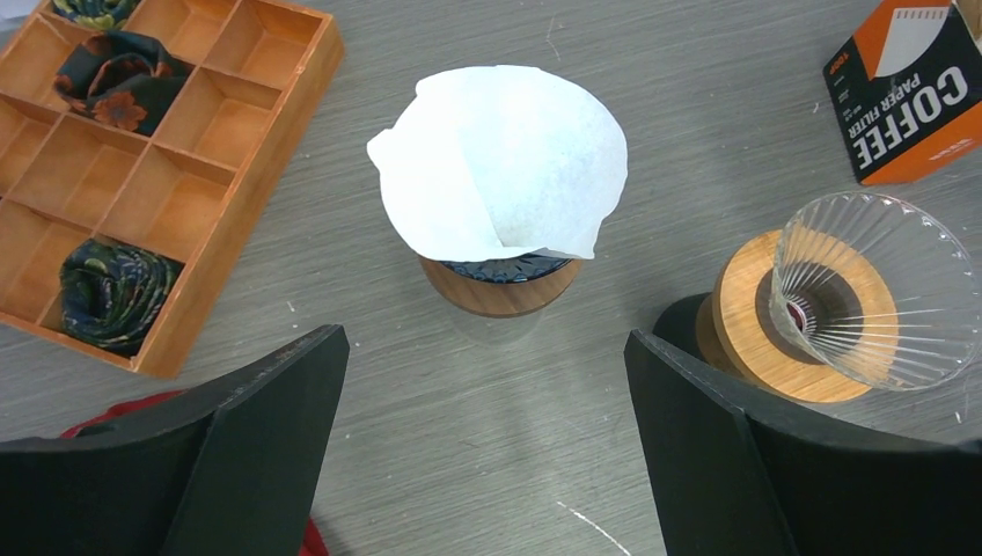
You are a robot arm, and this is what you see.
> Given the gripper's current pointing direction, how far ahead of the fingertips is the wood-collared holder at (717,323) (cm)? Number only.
8.1
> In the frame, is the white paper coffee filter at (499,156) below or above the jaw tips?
Above
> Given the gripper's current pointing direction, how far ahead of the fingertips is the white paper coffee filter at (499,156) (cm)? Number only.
11.3
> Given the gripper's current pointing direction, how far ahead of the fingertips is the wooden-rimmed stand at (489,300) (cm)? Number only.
8.8
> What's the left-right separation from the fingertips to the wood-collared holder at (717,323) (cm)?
13.1 to the right
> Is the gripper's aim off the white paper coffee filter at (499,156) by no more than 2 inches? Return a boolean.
True
